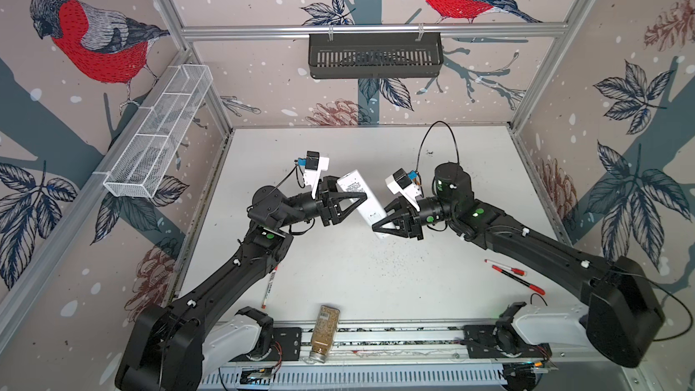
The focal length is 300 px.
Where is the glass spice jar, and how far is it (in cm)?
(325, 325), 73.4 cm
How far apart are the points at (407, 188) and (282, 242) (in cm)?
27.7
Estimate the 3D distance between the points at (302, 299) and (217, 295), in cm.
40.1
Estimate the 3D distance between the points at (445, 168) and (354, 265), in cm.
43.1
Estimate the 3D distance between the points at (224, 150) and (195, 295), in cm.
88.2
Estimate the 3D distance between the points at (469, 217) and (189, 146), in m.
0.93
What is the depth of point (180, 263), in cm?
94.8
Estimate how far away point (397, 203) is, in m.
0.68
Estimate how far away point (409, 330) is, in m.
0.78
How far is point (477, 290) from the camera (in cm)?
83.4
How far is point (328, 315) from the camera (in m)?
0.75
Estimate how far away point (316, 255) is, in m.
0.91
